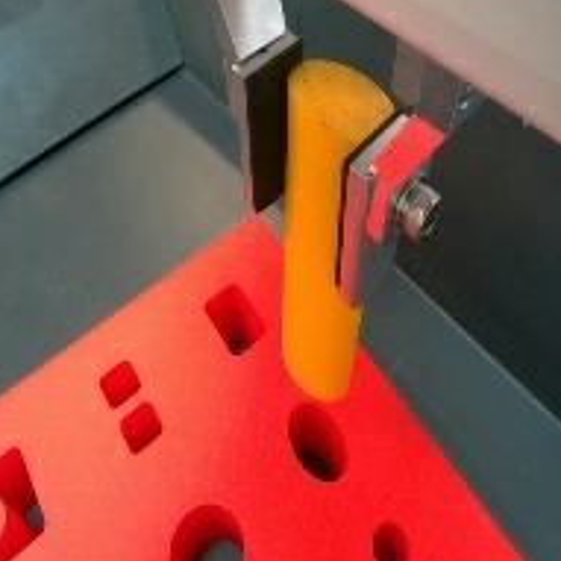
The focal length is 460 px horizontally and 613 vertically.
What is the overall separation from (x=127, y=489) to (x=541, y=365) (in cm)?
26.1

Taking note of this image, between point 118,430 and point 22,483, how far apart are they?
6.5cm

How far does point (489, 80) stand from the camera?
6.9 centimetres

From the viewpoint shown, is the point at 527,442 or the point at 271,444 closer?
the point at 271,444

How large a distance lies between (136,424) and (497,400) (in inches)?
9.17

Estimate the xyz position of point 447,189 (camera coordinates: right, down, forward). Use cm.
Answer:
(11.3, -4.6, 30.9)

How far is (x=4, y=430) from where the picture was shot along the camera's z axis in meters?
0.24

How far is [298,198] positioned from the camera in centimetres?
14.3

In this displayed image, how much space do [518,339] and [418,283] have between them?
76mm

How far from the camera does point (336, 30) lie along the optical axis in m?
0.34

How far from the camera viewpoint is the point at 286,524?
21.9cm

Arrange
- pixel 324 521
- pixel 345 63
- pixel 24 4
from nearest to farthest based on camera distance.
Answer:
1. pixel 324 521
2. pixel 345 63
3. pixel 24 4

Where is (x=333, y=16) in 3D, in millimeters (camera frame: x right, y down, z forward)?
(38, -143, 338)

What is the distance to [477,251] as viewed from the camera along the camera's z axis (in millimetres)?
305

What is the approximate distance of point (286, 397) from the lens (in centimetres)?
25.1

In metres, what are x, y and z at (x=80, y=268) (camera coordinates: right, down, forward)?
(-0.153, -0.007, 0.357)

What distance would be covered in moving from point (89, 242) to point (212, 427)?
189 millimetres

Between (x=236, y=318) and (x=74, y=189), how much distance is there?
189 mm

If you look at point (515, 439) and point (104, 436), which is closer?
point (104, 436)

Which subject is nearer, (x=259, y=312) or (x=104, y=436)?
(x=104, y=436)

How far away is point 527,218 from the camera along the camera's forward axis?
27.6 centimetres

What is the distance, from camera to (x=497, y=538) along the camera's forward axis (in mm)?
214

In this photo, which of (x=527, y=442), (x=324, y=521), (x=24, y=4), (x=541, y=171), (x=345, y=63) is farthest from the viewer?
(x=24, y=4)
